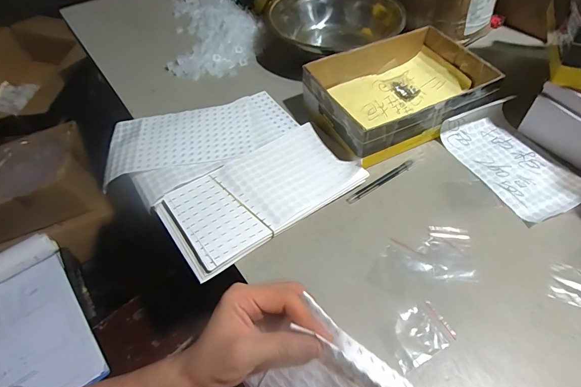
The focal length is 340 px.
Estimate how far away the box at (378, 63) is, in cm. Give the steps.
Edges: (317, 126), (479, 56)
True size across the line of sight ≈ 27.6 cm
Size in pixels = sqrt((479 - 317)^2 + (126 - 56)^2) = 176 px
Distance from the camera = focal length * true size / size in pixels = 340 * 27.6 / 176 = 53.3 cm
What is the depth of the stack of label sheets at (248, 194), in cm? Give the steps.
Edges: (192, 271), (360, 166)
True size across the line of sight ≈ 25.8 cm
Size in pixels = sqrt((360 - 192)^2 + (271 - 166)^2) = 198 px
Distance from the camera = focal length * true size / size in pixels = 340 * 25.8 / 198 = 44.3 cm
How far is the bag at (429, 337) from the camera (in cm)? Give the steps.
Edges: (400, 368), (453, 330)
True size across the line of sight ≈ 6.7 cm
Size in pixels = sqrt((453 - 400)^2 + (368 - 330)^2) = 65 px
Distance from the camera = focal length * true size / size in pixels = 340 * 6.7 / 65 = 35.0 cm
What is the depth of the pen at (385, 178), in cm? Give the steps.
Edges: (346, 201), (415, 159)
True size across the line of sight ≈ 11.2 cm
Size in pixels = sqrt((415 - 346)^2 + (201 - 159)^2) = 81 px
Distance from the camera = focal length * true size / size in pixels = 340 * 11.2 / 81 = 47.0 cm
